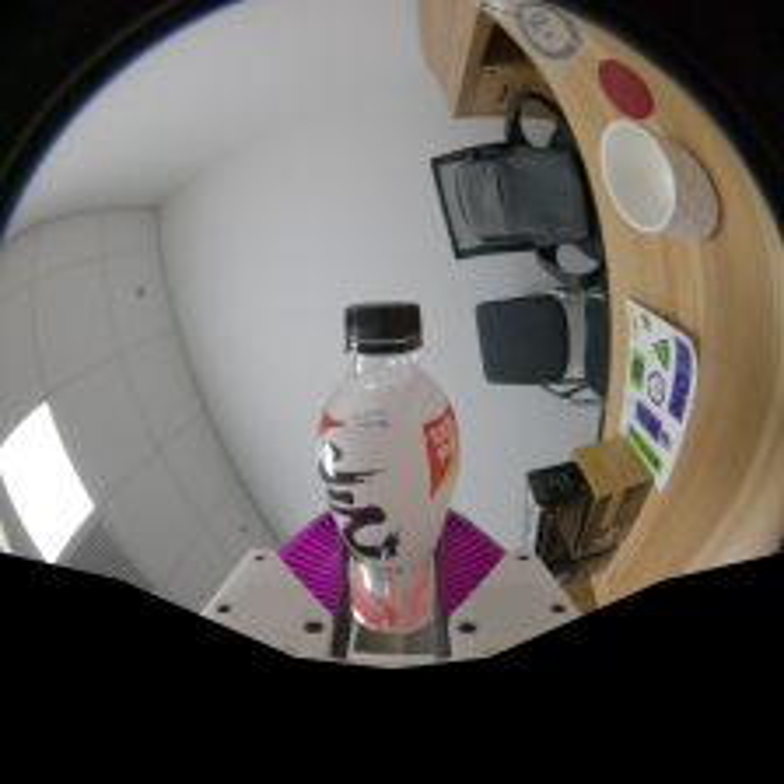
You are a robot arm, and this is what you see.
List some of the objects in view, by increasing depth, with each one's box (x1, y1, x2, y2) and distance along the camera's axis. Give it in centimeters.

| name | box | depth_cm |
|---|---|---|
| cardboard box | [574, 434, 654, 556] | 28.1 |
| black box | [528, 462, 588, 504] | 31.8 |
| black office chair | [430, 91, 606, 290] | 76.3 |
| black chair | [476, 287, 609, 406] | 116.5 |

